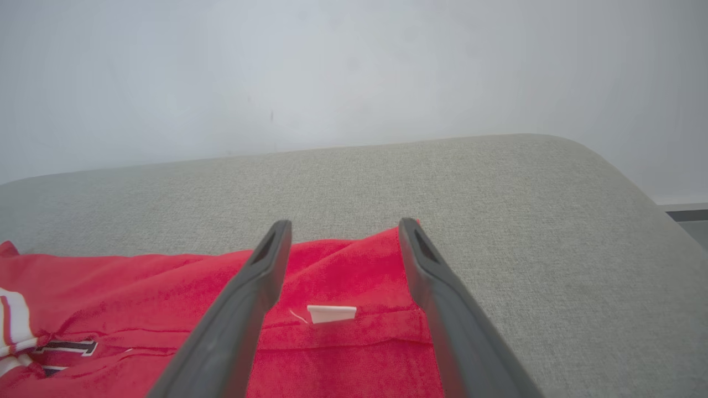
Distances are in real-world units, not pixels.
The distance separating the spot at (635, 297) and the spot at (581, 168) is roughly 6.8 in.
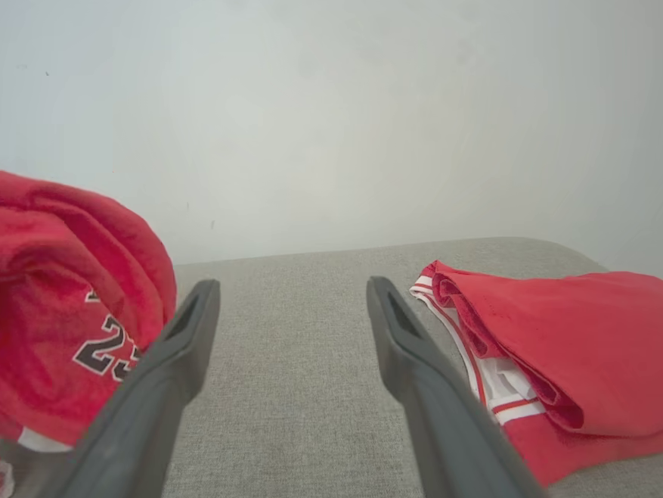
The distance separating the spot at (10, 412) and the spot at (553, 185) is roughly 26.2 in.
